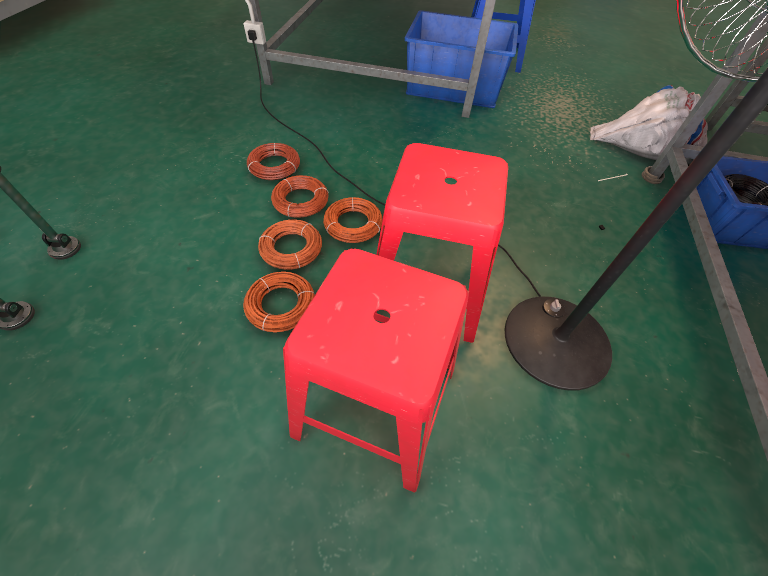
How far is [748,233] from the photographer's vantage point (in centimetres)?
144.2

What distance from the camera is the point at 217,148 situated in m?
1.737

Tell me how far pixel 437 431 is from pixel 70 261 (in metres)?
1.347

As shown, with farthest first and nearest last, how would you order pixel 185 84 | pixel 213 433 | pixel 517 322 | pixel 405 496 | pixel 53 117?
1. pixel 185 84
2. pixel 53 117
3. pixel 517 322
4. pixel 213 433
5. pixel 405 496

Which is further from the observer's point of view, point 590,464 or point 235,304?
point 235,304

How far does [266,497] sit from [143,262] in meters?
0.908

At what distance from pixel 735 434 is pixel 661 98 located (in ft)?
4.720

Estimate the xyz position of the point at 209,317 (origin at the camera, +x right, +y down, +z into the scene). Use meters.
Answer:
(-0.551, 0.093, 1.215)

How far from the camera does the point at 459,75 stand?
6.374ft

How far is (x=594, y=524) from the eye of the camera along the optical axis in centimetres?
91.7

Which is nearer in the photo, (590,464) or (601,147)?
(590,464)

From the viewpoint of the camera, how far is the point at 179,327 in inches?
46.84

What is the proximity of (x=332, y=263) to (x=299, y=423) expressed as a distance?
61.5 cm

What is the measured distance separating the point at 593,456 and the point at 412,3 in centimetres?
321.4

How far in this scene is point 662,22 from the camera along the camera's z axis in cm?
285.4

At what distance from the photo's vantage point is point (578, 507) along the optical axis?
0.938m

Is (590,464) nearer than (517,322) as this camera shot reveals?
Yes

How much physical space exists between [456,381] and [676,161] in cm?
129.0

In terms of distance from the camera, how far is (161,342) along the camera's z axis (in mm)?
1157

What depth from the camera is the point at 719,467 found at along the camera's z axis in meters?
1.005

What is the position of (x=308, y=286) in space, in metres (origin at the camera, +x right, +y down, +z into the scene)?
(-0.244, -0.005, 1.240)

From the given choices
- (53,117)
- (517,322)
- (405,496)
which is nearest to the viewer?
(405,496)

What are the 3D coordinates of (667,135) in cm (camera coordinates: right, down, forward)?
(122.7, -66.0, 166.4)
